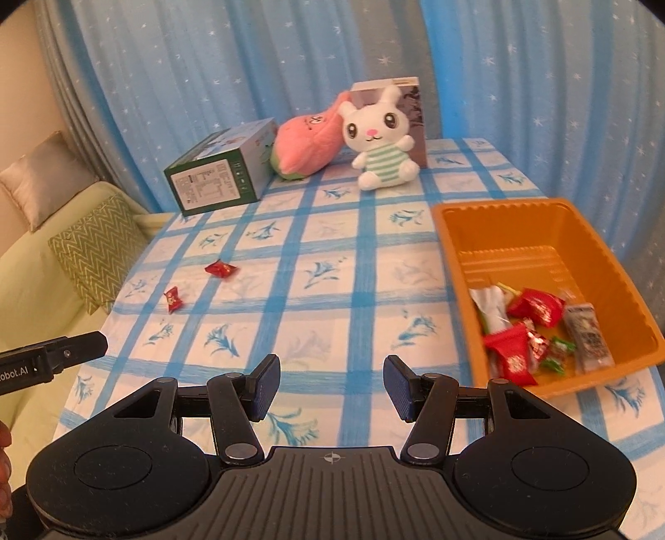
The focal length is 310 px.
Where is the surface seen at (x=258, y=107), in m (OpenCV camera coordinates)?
(-0.231, -0.569, 0.849)

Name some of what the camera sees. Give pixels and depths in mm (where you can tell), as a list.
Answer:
- orange tray [453, 249]
- grey box [415, 120]: 527 mm

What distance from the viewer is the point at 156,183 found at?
123.7 centimetres

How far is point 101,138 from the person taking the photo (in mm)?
1042

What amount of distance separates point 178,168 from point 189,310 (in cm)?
35.4

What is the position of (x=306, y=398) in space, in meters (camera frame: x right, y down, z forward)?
(-0.025, 0.112, 0.301)

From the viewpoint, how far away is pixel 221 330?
393 millimetres

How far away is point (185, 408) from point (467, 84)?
2.848 feet

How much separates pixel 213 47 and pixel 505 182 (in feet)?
2.89

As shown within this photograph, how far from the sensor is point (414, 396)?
9.2cm

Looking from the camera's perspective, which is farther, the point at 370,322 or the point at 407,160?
the point at 407,160

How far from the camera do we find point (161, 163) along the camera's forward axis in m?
1.15

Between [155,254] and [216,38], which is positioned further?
[216,38]

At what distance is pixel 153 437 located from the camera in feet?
0.18

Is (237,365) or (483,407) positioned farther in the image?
(237,365)

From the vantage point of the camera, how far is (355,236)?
1.536ft

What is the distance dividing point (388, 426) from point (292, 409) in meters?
0.10

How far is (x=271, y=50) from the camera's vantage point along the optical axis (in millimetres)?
687
